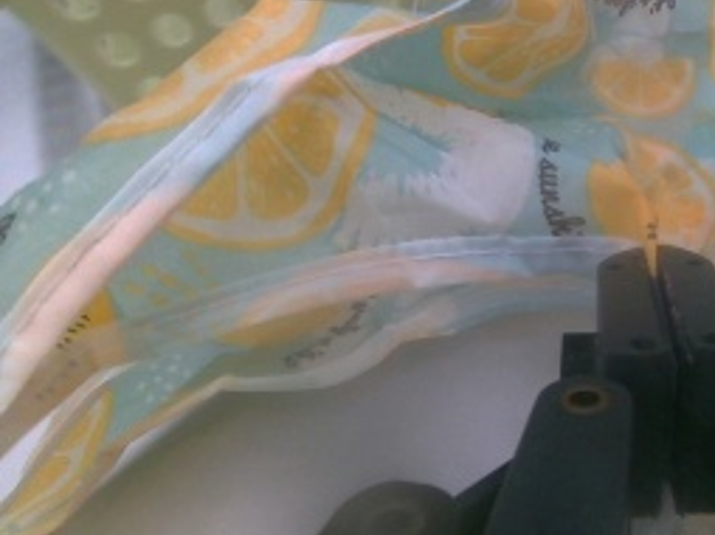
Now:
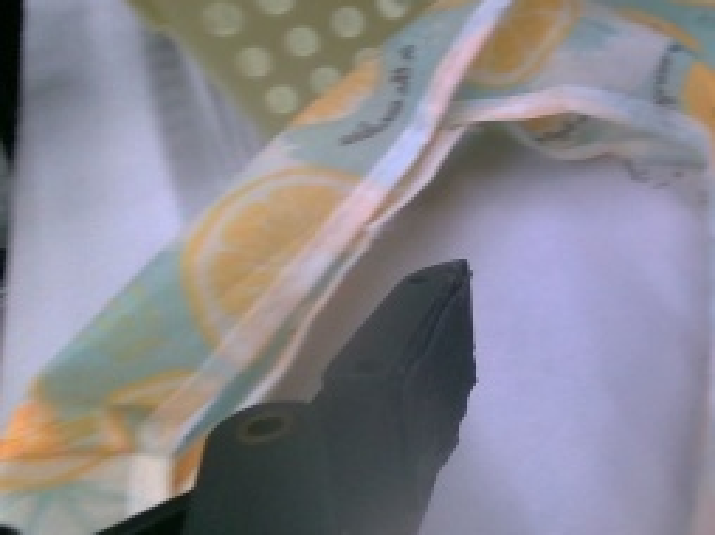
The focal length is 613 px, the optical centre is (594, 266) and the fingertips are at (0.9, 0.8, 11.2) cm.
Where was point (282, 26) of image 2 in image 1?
[147, 12]
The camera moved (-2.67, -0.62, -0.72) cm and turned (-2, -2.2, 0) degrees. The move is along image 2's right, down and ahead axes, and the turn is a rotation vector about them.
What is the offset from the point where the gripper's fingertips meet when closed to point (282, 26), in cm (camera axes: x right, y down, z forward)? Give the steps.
In image 1: (147, 12)
Lens distortion: small
With the camera's turn undone = (147, 12) rotated by (2, 2.2, 0) degrees = (176, -6)
Disparity in x = 176 - 282 = -106 px
Pixels from centre = 176 - 594 = -418 px
Depth = (focal length * move right - pixels from centre * move ahead) / disparity = (613 * (-2.67) - (-418) * (-0.72)) / (-106) = (-1636.71 - 300.96) / (-106) = -1937.67 / (-106) = 18.3 cm
Right of the camera = (x - centre x) * depth / focal length = (282 - 594) * 18.3 / 613 = -9.3 cm
Down from the camera = (y - centre y) * depth / focal length = (26 - 266) * 18.3 / 613 = -7.2 cm
Offset = (right, down, depth) - fingertips = (-9.3, -7.2, 18.3) - (0.9, 0.8, 11.2) = (-10.2, -8.0, 7.1) cm
Would the fingertips close on that exact spot? no
